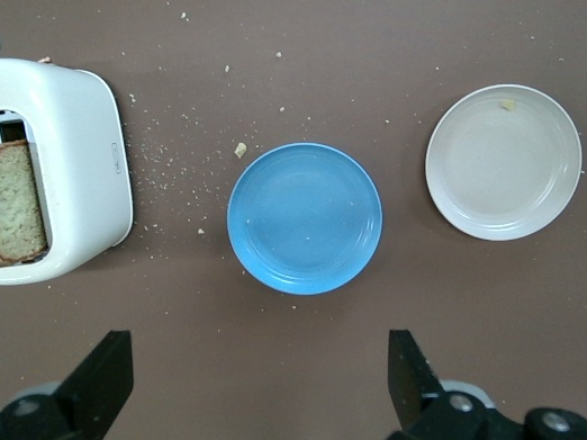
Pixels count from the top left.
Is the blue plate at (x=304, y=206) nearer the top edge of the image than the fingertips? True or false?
True.
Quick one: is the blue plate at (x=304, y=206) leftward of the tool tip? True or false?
False.
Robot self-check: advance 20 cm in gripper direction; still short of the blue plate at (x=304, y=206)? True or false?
True.
